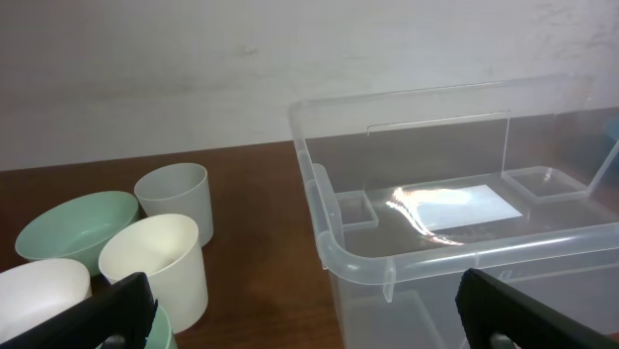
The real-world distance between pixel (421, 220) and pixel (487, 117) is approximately 6.5 in.
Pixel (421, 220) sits 15.0 in from the camera.
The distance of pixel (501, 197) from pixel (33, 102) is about 29.5 in.
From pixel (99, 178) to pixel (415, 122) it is 20.4 in.
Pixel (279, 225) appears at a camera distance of 15.7 in.
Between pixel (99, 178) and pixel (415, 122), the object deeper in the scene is pixel (99, 178).
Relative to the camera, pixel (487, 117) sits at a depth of 16.3 in.
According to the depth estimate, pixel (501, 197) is 16.2 in from the camera.
